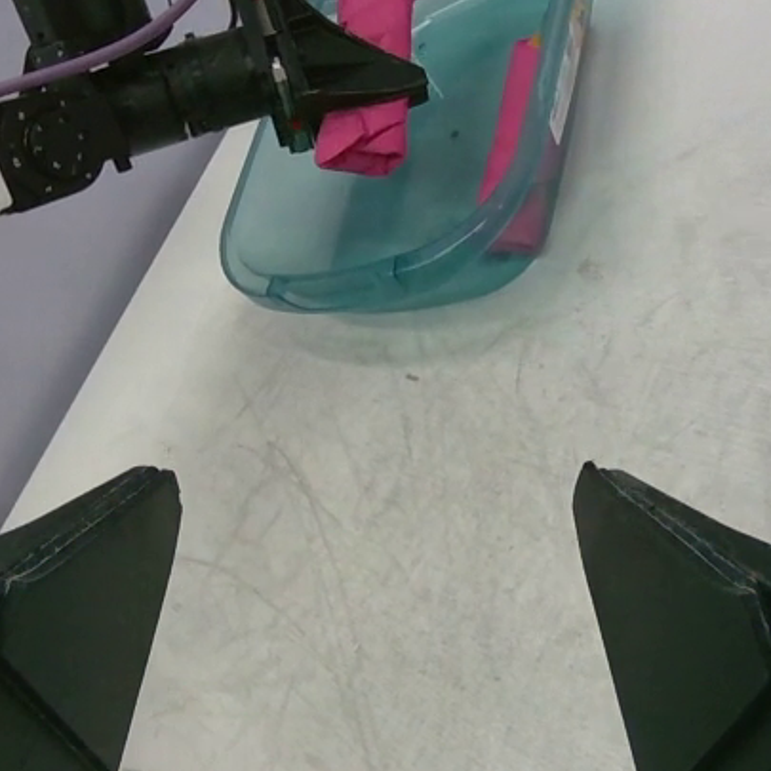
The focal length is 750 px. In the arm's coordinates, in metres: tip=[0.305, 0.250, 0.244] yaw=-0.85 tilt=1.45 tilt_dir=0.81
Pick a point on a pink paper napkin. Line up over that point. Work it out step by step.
Pink paper napkin: pixel (362, 141)
Spot straight below the gripper: (706, 669)
Gap right in the picture ~ -0.115 m
Gap up in the picture ~ 0.315 m
Picture right, in the arm's axes = (cos(yaw), sin(yaw)) = (cos(-0.85), sin(-0.85)) = (0.660, -0.751)
Picture up, in the arm's axes = (-sin(yaw), cos(yaw)) = (0.751, 0.660)
Move = gap right * picture right + gap up * picture up = -0.115 * (0.660, -0.751) + 0.315 * (0.751, 0.660) = (0.161, 0.294) m
New position = tip + move = (0.305, 0.250) + (0.161, 0.294) = (0.466, 0.544) m
Length of the move = sqrt(0.161**2 + 0.294**2) = 0.335 m
Lined up before the move (within 0.02 m)? 0.335 >= 0.02, so no
